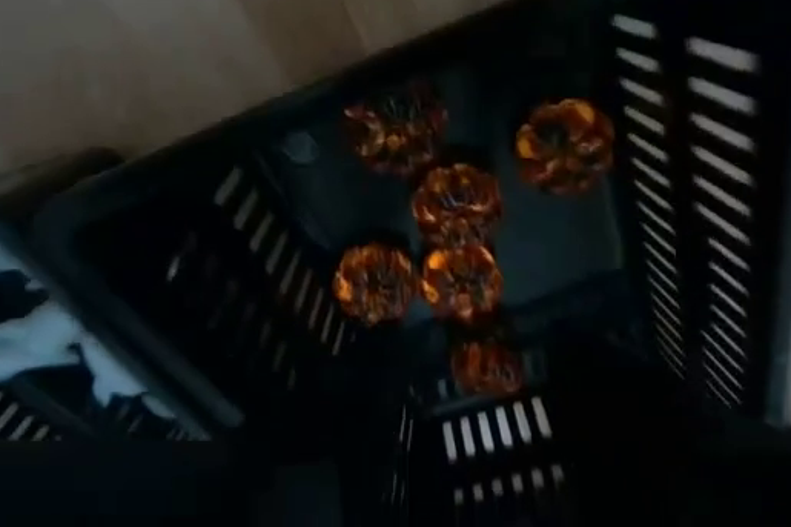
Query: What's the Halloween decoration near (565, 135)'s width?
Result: 0.9 inches
